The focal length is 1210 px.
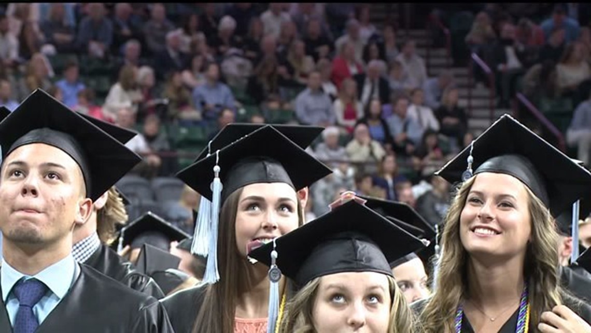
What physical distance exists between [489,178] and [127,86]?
8640 mm

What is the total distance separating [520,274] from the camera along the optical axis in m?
4.11

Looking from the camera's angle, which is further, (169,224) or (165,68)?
(165,68)

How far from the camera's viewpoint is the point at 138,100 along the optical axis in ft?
40.7

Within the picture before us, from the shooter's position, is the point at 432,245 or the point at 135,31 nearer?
the point at 432,245

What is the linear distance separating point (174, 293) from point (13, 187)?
3.55 feet

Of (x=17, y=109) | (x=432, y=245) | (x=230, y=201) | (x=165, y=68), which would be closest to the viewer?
(x=17, y=109)

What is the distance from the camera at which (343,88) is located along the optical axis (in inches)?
539

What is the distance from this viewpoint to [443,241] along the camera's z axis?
4176 millimetres

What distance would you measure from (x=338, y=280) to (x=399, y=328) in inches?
9.5

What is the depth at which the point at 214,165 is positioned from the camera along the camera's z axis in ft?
15.1

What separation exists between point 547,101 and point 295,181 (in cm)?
1035

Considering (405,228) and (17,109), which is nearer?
(17,109)

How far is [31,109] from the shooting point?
12.4 ft

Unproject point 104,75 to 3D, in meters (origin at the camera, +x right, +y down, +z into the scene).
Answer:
(-2.09, -1.00, 13.22)

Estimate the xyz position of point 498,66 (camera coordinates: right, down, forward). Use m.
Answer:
(2.58, -1.26, 15.37)

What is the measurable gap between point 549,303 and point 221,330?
3.70 ft

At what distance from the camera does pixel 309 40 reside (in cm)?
1495

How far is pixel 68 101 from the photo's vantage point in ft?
39.5

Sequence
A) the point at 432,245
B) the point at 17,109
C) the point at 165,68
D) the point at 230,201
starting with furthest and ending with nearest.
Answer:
1. the point at 165,68
2. the point at 432,245
3. the point at 230,201
4. the point at 17,109

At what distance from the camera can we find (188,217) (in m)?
9.87

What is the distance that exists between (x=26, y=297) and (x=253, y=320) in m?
1.00

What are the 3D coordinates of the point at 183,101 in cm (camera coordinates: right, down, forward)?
(-117, -68, 1264)
